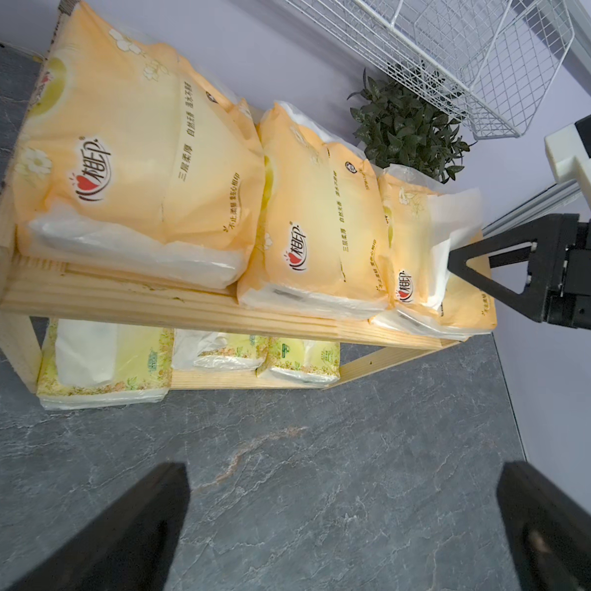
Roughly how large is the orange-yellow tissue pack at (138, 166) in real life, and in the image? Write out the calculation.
Real size ≈ 12.5 cm
Edge pixels: (120, 269), (160, 43)
Size in the image = √((160 - 120)² + (269 - 43)²) = 230 px
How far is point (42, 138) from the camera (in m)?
0.139
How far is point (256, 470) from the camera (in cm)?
37.8
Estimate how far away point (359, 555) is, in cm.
41.1
